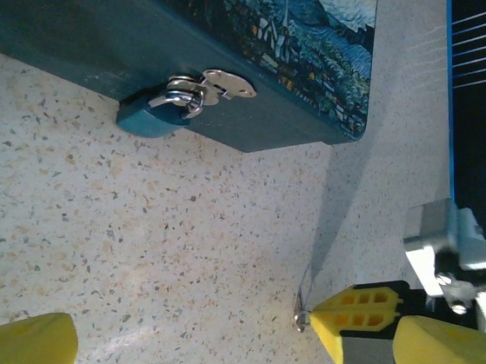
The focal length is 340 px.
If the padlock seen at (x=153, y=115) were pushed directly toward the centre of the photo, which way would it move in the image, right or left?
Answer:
Right.
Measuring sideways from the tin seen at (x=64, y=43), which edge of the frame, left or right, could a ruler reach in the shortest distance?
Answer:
Left.
